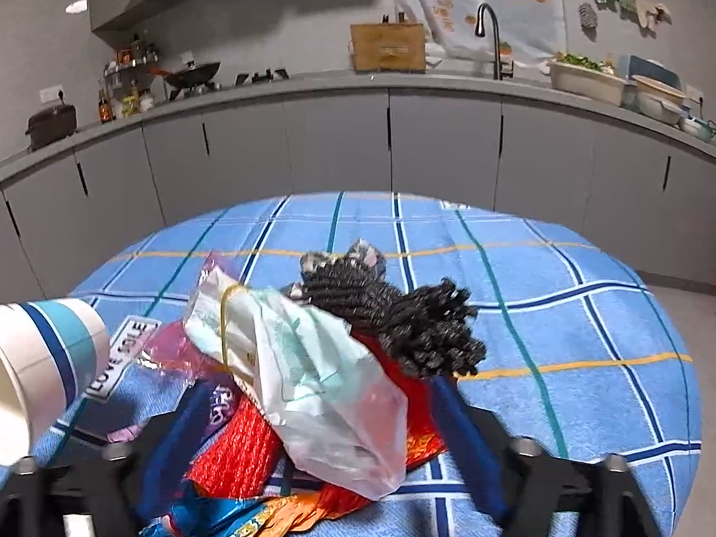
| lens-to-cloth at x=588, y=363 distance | 0.185 m. |
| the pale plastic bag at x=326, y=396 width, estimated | 0.041 m. |
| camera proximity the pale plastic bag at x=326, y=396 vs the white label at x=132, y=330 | The pale plastic bag. |
